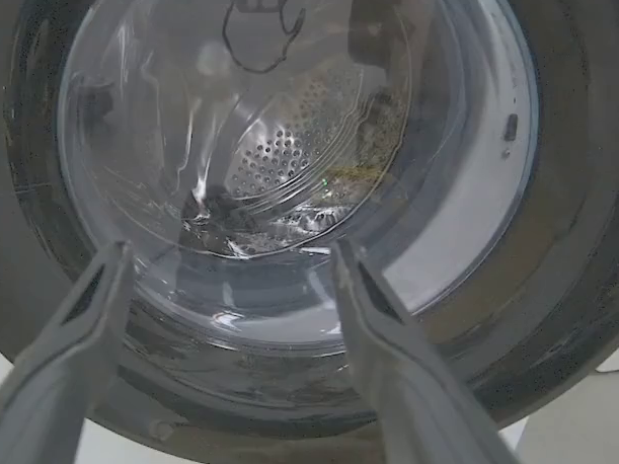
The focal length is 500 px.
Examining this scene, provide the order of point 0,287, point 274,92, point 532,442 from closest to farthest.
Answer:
point 0,287 < point 274,92 < point 532,442

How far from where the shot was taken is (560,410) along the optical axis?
2.657 feet

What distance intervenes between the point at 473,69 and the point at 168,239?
27.1cm

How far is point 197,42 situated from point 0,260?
0.20 m

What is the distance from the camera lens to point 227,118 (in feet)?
1.25

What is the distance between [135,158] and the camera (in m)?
0.37

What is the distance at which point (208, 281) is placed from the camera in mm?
414

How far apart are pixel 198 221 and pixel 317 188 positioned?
0.347 feet

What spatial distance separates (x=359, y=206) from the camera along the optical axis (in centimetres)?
44.4

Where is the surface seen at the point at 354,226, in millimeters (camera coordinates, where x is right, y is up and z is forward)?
(38, 5, 448)

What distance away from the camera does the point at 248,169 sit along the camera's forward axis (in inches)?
15.93

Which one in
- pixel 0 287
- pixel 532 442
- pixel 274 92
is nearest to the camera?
pixel 0 287

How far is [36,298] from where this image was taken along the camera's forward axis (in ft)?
1.09

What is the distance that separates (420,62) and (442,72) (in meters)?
0.02

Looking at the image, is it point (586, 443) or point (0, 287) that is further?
point (586, 443)

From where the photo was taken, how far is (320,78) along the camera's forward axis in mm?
386

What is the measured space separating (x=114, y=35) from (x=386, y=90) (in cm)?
21.0

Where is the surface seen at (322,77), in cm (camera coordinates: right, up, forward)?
(0.9, 11.9, 38.6)

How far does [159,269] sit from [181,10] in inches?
7.85

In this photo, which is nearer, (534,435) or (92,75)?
(92,75)

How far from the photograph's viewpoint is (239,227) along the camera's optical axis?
1.383 ft

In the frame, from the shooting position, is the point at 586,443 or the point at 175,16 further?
the point at 586,443

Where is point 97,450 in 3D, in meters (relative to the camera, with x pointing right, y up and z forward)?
(-0.201, -0.209, 0.448)
